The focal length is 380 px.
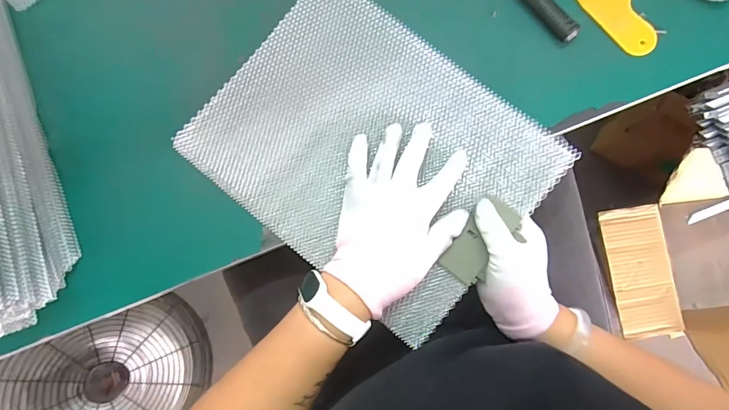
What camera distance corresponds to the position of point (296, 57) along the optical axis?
41.4cm

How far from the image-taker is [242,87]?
41.4 cm

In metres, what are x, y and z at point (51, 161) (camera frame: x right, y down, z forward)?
(-0.334, -0.047, 0.429)

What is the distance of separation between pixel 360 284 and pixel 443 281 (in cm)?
9.6

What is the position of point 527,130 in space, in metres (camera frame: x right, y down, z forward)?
(0.165, -0.075, 0.377)

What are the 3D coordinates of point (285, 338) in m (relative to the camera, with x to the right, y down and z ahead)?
(-0.065, 0.111, 0.328)

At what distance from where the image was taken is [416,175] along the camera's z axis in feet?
1.228

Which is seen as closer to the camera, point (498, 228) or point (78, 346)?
point (498, 228)

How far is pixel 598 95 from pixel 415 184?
215 mm

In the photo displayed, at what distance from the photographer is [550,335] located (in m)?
0.340

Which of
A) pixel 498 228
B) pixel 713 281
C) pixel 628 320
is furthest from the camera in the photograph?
pixel 713 281

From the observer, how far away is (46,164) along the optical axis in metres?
0.424

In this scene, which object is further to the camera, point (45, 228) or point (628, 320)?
point (628, 320)

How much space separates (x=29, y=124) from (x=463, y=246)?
47.4 cm

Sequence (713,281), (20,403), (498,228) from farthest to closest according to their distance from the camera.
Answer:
(713,281) > (20,403) > (498,228)

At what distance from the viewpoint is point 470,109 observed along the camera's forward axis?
39.0cm

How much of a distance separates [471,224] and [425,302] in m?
0.090

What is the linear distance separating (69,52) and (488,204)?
47.3 centimetres

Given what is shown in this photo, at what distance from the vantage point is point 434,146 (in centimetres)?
38.5

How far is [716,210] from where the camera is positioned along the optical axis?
503 millimetres

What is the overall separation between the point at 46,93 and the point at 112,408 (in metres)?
0.711

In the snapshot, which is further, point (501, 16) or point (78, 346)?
point (78, 346)

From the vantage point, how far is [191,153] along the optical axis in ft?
1.337
